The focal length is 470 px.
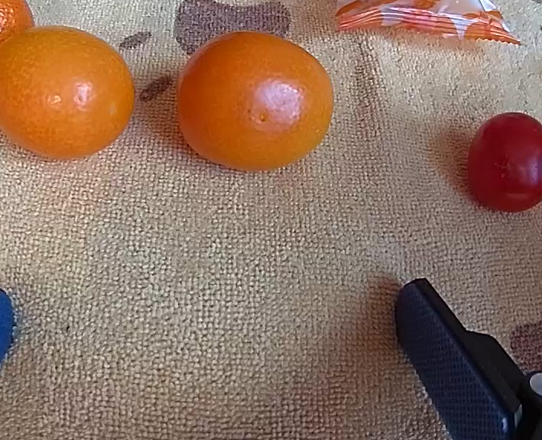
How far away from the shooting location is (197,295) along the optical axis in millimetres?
114

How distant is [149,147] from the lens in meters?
0.132

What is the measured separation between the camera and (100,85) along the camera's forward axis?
0.358 ft

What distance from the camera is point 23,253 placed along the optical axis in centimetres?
11.2

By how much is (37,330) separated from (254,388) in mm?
55

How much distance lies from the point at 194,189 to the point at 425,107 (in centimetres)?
8.3

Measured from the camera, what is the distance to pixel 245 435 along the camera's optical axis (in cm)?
10.1

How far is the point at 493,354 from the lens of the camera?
0.273 feet

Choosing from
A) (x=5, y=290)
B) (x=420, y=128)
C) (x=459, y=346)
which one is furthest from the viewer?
(x=420, y=128)

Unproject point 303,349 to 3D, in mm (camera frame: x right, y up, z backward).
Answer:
(8, -31, -111)

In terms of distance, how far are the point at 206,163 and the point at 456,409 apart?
9.2 centimetres

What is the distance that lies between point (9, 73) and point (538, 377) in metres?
0.138

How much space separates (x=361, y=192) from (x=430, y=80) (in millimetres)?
58

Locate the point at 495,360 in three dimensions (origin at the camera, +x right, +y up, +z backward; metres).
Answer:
(0.044, -0.028, -0.081)

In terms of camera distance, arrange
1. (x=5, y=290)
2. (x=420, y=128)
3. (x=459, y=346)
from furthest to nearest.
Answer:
1. (x=420, y=128)
2. (x=5, y=290)
3. (x=459, y=346)

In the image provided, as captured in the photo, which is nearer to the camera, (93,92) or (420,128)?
(93,92)

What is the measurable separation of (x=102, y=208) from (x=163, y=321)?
0.116ft

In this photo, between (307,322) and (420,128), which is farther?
(420,128)

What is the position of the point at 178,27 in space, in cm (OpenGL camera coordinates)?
(-3.2, 6.9, -15.6)

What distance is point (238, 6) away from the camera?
0.163 m

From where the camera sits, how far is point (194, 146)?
120 mm

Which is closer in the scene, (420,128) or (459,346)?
(459,346)

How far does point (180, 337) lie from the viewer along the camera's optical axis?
109 mm
